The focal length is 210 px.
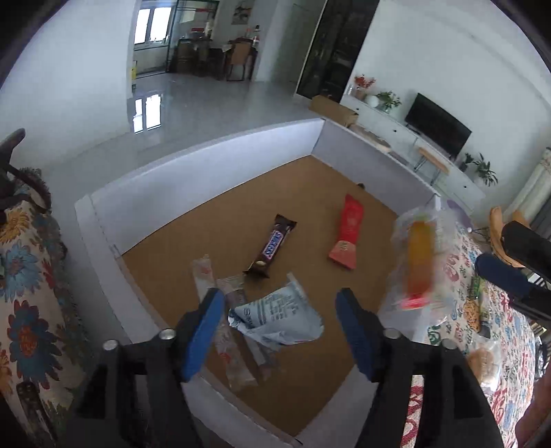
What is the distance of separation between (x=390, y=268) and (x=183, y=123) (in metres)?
1.950

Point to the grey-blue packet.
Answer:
(275, 315)

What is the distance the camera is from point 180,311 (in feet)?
0.621

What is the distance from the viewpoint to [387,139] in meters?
2.264

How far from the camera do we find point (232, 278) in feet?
0.748

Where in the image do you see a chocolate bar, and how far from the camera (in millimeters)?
(271, 246), 251 millimeters

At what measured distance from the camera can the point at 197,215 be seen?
27.2 cm

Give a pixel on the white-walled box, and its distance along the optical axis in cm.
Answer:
(214,161), 25.0 cm

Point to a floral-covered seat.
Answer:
[24, 293]

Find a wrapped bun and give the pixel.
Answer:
[484, 361]

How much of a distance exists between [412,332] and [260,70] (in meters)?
4.351

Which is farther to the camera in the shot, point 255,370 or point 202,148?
point 202,148

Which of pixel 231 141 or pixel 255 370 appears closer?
pixel 255 370

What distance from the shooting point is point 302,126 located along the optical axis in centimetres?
35.5

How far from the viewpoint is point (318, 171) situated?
0.425 metres

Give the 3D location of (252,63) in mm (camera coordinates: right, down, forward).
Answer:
(-473, -3179, 2905)

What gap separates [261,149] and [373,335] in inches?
12.10

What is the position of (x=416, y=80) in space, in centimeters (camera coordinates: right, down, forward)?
(173.7, -197.4, 169.1)

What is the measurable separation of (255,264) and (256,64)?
4215 mm

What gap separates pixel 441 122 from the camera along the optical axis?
1766 mm

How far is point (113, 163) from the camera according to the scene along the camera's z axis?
3.450ft

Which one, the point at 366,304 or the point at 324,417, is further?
the point at 366,304

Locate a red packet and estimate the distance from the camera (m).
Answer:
(348,234), 0.288 m
